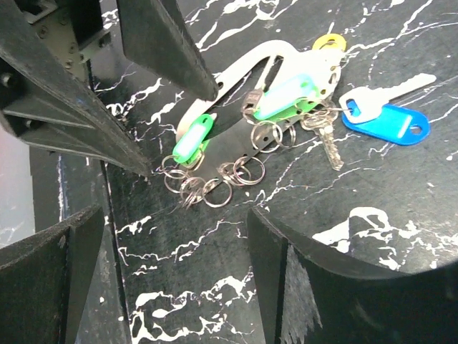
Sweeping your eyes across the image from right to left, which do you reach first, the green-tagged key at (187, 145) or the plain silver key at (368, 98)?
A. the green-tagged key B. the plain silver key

B. the plain silver key

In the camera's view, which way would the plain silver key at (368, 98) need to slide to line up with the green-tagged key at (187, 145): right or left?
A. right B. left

B. left

